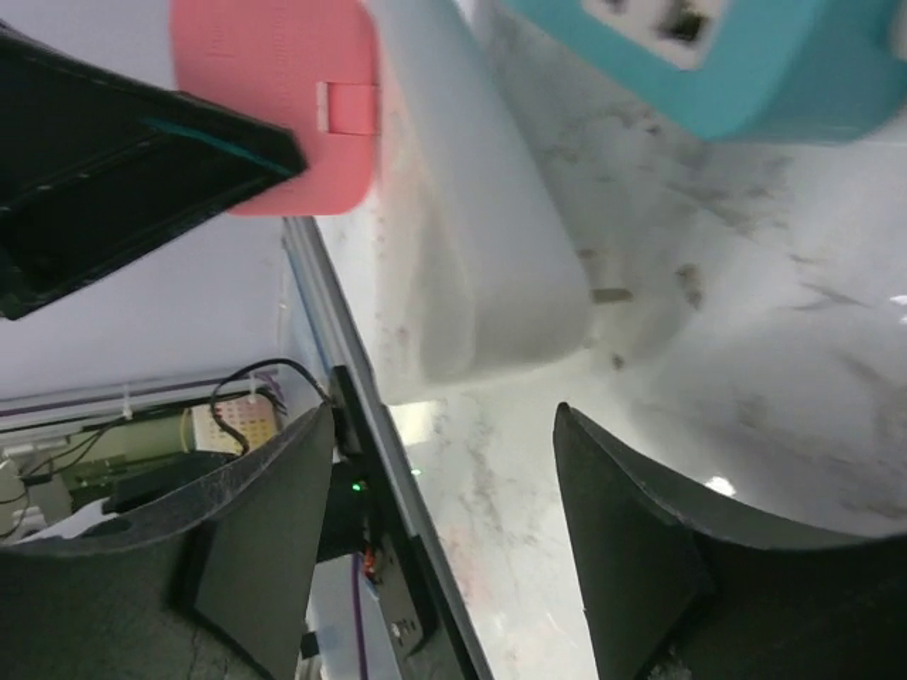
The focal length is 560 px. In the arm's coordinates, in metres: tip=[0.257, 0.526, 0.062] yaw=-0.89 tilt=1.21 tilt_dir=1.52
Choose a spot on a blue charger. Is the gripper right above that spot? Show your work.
Blue charger: pixel (754, 70)
Where the gripper would land: (584, 394)
Offset right in the image: about 0.073 m
Offset up in the image: about 0.071 m
Image right, in the arm's axes = (cos(yaw), sin(yaw)) = (cos(-0.89), sin(-0.89)) = (0.629, -0.777)
Image up, in the arm's axes = (-sin(yaw), cos(yaw)) = (0.777, 0.629)
Move = offset right * image right + offset up * image up = 0.073 * (0.629, -0.777) + 0.071 * (0.777, 0.629) = (0.101, -0.012) m
Goal = tip + move = (0.257, 0.526) + (0.101, -0.012) = (0.358, 0.514) m
Distance to move = sqrt(0.101^2 + (-0.012)^2) = 0.102 m
Lined up (within 0.02 m)? 0.102 >= 0.02, so no
